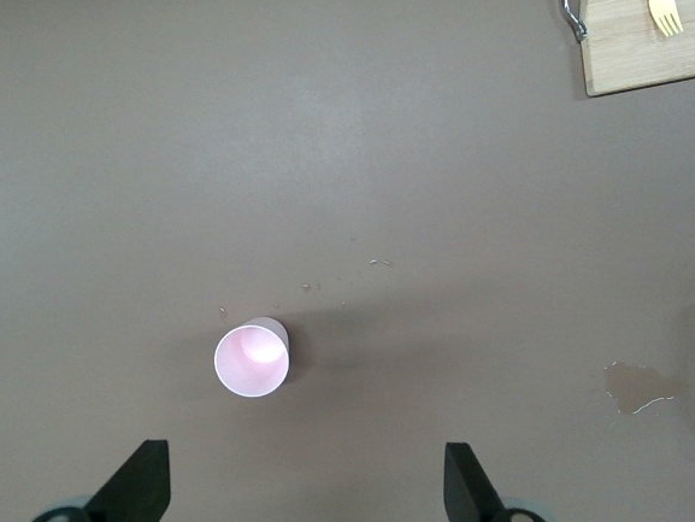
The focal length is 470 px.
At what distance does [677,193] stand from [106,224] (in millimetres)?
660

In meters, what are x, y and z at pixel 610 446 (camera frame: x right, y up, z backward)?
(0.328, -0.232, -0.576)

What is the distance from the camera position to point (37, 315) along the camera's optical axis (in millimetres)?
544

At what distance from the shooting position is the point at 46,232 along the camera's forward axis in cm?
53.4

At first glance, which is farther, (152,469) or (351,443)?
(351,443)

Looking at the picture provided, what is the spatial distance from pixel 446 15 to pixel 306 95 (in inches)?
6.90

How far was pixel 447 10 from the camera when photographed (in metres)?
0.517

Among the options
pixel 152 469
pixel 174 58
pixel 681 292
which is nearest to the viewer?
pixel 152 469

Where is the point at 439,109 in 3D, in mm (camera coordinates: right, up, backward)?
(102, 169, -528)

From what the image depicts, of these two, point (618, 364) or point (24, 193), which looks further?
point (618, 364)

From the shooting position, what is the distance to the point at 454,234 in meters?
0.544

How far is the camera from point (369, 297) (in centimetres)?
55.0

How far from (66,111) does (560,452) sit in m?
0.712

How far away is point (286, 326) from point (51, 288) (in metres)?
0.281

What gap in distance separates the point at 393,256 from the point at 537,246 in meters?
0.169

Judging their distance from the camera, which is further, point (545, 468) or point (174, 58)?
point (545, 468)

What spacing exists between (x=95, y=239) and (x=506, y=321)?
1.615 feet

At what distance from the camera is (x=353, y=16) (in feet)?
1.691

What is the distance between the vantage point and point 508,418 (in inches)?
22.43

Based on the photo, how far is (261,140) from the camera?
52.8 cm

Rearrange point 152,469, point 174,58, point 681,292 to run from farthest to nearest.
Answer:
point 681,292, point 174,58, point 152,469

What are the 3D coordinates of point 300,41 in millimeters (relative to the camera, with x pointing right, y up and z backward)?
(-52, 240, -517)

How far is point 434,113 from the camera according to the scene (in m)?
0.529
